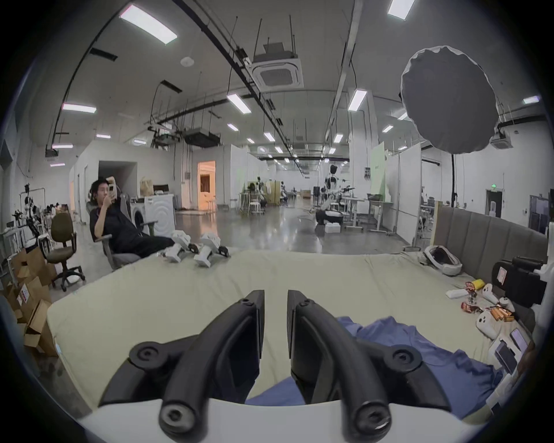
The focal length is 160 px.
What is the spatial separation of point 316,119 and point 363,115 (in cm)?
223.5

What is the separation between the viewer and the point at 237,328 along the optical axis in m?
0.066

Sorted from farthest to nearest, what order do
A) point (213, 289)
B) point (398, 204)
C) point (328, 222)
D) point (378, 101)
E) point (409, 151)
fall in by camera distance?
point (378, 101) > point (328, 222) > point (398, 204) > point (409, 151) > point (213, 289)

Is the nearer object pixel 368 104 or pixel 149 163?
pixel 368 104

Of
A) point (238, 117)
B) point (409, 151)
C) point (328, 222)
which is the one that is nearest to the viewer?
point (409, 151)

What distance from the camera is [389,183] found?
3.335 metres

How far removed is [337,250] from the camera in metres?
2.427

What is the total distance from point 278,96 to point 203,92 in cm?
301.1

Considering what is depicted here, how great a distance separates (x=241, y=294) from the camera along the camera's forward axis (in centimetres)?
58.5

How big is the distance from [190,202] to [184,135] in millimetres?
3134

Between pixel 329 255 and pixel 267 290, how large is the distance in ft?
1.698

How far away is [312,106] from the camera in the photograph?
5.673 metres

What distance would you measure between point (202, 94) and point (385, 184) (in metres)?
6.278

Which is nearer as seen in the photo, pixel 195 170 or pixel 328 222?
pixel 328 222

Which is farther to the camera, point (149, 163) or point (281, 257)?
point (149, 163)

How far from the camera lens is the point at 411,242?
87.61 inches

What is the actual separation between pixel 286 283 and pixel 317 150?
783.6 cm

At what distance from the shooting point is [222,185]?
22.927 ft

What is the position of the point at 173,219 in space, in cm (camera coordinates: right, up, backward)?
(-172.2, 5.4, -237.8)

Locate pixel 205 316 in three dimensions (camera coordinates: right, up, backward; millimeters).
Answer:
(-233, -306, -443)

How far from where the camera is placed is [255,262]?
0.895m

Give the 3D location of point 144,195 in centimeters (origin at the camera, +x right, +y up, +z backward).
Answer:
(-194.7, 38.8, -188.4)

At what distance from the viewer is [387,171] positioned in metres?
3.380
